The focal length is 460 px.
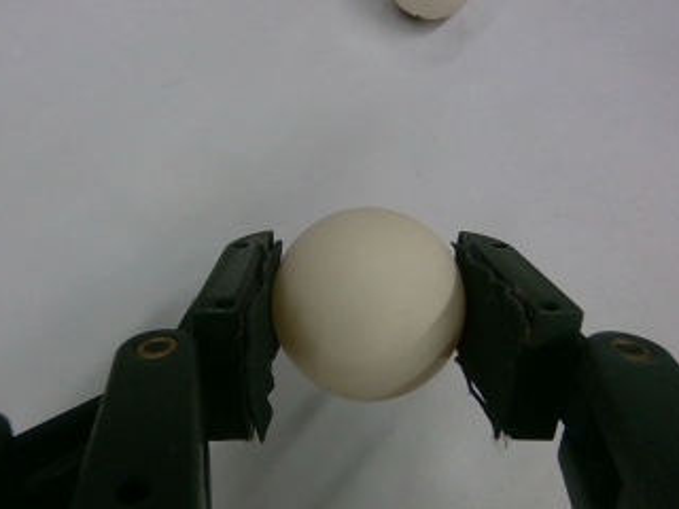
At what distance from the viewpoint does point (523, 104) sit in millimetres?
195

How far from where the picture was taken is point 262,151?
175mm

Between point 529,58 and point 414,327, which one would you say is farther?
point 529,58

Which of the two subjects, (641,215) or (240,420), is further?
(641,215)

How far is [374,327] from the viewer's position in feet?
0.251

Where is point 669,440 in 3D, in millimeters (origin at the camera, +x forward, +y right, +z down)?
(49, 34, 19)

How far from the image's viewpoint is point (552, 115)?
0.637 ft

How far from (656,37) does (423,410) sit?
0.205m

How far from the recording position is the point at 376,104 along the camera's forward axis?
7.40 inches

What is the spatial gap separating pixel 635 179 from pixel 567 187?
0.097 ft

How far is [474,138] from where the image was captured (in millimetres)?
186

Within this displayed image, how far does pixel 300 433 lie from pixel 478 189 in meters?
0.109

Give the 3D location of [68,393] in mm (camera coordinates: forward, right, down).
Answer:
(137, -83, 43)

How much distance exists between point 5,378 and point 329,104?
5.82 inches

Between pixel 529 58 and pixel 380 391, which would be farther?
pixel 529 58

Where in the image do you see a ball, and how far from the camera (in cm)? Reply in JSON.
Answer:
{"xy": [368, 302], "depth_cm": 7.5}

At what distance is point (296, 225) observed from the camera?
16.5 centimetres

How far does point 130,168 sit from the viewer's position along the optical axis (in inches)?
6.58
